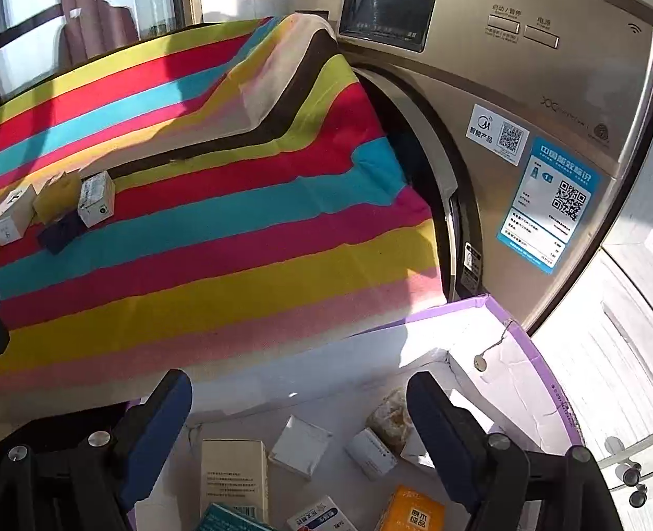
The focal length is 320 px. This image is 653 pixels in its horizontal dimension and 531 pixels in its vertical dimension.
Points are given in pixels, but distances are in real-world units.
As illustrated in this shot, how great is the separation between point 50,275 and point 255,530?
0.271 metres

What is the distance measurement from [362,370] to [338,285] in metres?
0.109

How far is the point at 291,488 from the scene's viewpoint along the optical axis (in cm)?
23.5

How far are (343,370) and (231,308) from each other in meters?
0.121

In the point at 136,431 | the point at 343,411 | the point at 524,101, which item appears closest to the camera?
the point at 136,431

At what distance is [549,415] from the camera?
19.4 centimetres

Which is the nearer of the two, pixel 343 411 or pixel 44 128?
pixel 343 411

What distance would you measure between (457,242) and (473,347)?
4.20 inches

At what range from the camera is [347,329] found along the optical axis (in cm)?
20.1

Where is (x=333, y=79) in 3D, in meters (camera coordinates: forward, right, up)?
(0.299, 0.011, 0.197)

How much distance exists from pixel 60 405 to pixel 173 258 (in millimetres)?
143

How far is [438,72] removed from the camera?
0.857ft

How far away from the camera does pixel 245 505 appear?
0.182 m

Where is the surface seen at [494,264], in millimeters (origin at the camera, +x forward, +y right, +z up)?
(294, 170, 3)

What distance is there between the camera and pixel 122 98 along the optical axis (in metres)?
0.445

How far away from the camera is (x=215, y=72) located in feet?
1.576

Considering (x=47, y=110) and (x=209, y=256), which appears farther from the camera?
(x=47, y=110)

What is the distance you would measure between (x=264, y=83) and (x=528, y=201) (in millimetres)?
352

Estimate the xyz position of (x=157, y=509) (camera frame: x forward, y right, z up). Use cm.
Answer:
(16.0, -12.1, -17.9)

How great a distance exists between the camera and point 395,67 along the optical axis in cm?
30.7

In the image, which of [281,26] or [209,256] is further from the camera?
[281,26]

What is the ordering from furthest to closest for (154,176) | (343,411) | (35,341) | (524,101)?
(154,176) > (343,411) > (524,101) > (35,341)

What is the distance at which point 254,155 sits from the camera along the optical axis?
13.90 inches
